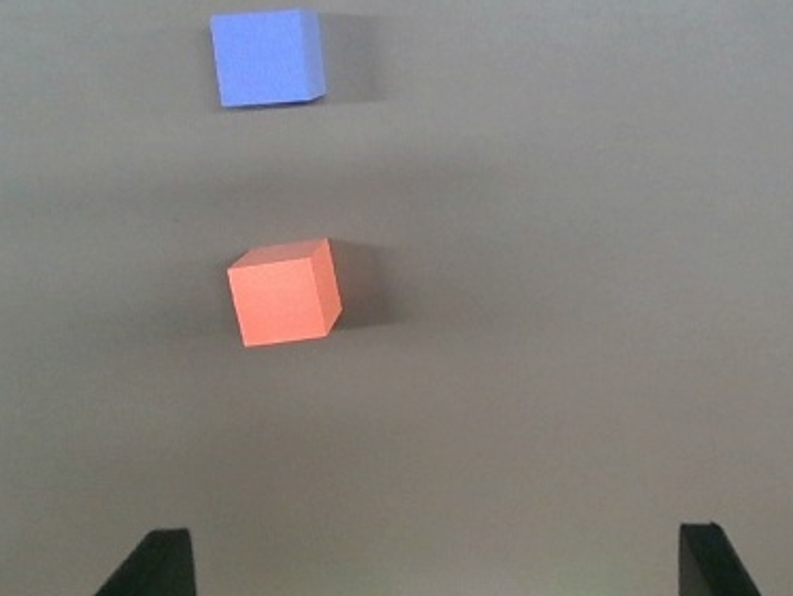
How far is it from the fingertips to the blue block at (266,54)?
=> I estimate 44.4 cm.
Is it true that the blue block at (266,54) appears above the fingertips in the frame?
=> Yes.
